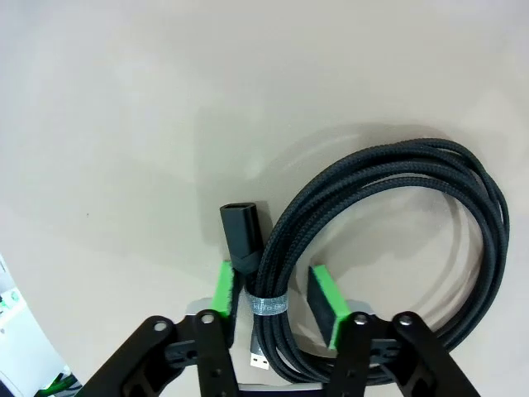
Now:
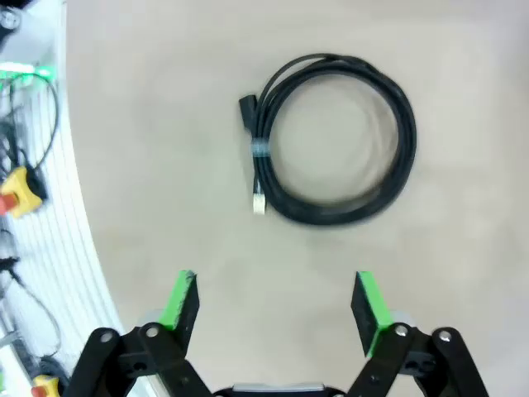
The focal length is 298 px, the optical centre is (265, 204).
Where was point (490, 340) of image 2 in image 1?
out of view
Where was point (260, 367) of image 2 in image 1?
[130, 163]
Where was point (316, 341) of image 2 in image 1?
[246, 70]
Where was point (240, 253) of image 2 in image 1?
out of view
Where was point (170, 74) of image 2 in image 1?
out of view
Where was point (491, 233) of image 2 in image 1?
out of view
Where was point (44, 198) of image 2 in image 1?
out of view
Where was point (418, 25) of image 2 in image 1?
out of view
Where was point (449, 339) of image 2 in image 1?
on the gripper
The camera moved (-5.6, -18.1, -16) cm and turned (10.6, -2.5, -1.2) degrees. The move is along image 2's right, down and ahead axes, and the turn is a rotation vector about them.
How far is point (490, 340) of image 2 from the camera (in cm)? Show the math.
Same point in image 1: out of view, so can't triangulate
Depth by eye ≈ 26.3 cm
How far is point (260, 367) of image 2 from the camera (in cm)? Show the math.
Same point in image 1: (130, 163)
Lens distortion: too large to triangulate
Depth by eye ≈ 30.3 cm
